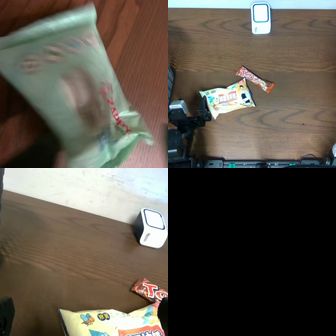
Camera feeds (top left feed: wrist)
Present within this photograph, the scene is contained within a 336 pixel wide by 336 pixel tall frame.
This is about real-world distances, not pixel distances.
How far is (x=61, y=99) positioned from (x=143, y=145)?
0.122m

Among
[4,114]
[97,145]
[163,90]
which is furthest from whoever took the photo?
[163,90]

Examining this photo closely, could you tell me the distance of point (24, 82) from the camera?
0.341 feet

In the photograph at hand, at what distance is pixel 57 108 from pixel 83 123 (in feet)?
0.066

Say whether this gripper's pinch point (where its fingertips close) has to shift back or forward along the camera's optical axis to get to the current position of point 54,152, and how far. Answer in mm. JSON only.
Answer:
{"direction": "back", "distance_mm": 23}

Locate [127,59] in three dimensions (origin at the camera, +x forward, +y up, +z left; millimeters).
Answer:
(161, 27, -48)

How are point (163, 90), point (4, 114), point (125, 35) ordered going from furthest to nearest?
point (163, 90) → point (125, 35) → point (4, 114)

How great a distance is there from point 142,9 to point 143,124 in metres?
0.135

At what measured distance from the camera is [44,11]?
131 millimetres

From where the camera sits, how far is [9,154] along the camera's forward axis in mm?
121

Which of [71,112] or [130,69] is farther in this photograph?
[130,69]

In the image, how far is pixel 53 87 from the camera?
106 millimetres

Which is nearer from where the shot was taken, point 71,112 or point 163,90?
point 71,112

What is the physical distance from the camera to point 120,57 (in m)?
0.157

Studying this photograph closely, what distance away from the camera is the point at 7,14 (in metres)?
0.122

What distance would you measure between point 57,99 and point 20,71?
0.029 metres

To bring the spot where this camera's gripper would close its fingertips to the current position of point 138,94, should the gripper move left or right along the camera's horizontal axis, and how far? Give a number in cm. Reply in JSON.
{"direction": "right", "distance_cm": 4.7}

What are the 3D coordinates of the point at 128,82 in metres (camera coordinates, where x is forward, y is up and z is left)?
(0.161, 0.002, -0.050)

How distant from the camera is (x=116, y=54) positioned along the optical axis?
155 mm

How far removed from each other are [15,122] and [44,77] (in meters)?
0.045

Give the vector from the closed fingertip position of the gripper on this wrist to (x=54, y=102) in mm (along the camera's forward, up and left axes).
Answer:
(10, 22, 34)

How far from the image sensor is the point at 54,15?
133 millimetres

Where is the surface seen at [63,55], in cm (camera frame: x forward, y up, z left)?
(11.1, 2.0, 1.4)

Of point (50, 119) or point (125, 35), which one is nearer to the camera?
point (50, 119)

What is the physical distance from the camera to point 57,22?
115mm

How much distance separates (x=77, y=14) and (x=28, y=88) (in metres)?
0.069

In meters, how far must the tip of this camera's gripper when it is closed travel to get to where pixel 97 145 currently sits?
0.010
